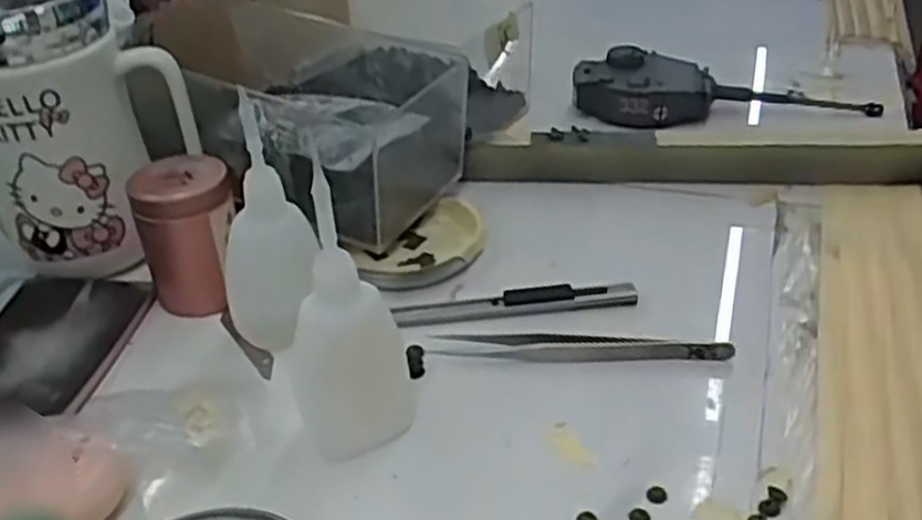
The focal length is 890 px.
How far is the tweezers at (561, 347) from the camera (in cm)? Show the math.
Edges: (426, 349), (735, 349)
Actual size across the line of sight ≈ 13.3 cm
Size in pixels = 735 − 426 = 309 px
Distance from the camera = focal length × actual size ÷ size in pixels = 890 × 13.3 ÷ 309 = 38.3 cm
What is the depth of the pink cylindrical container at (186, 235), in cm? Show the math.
Edges: (171, 156), (213, 314)
Actual size across the line of sight ≈ 7.7 cm
Size in pixels = √((213 − 171)² + (314 − 156)²) = 163 px
Distance from the camera = focal length × actual size ÷ size in pixels = 890 × 7.7 ÷ 163 = 42.0 cm
